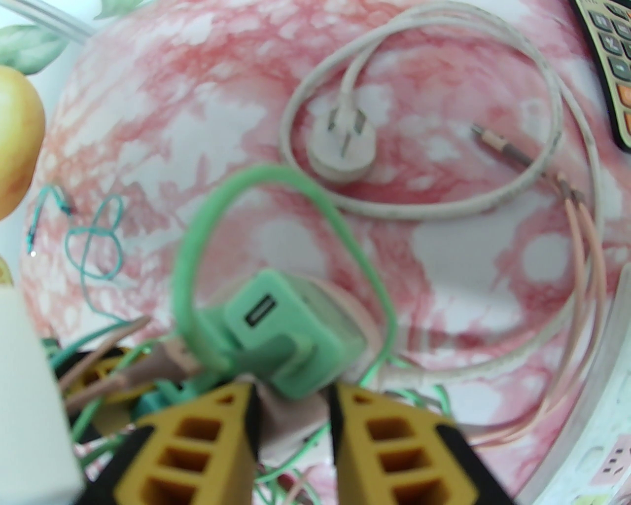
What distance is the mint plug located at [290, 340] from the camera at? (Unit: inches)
3.7 in.

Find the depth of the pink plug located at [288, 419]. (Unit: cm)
9.8 cm.

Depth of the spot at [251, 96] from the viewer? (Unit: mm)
211 mm.

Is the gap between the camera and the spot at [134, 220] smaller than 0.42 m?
Yes.

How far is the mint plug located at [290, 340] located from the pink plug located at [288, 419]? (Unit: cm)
3.1 cm.

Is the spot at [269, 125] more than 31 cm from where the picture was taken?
No.

